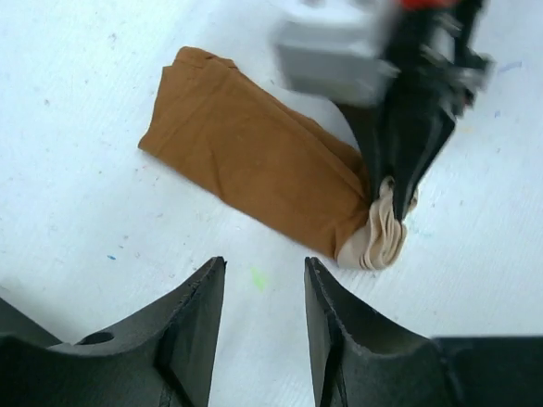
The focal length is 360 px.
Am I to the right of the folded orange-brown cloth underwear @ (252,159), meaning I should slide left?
yes
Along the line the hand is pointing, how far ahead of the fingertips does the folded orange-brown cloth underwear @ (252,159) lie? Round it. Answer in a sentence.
The folded orange-brown cloth underwear @ (252,159) is 13 centimetres ahead.
